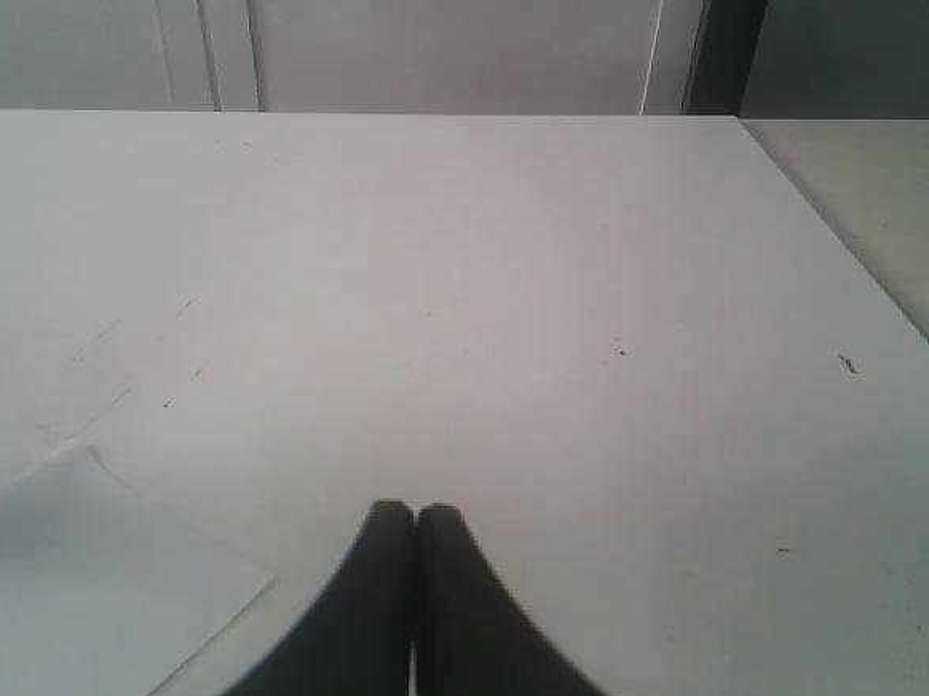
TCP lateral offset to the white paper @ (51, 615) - Left: 5.2 inches
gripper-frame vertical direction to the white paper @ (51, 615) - Down
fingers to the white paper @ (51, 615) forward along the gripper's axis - 5.6 inches
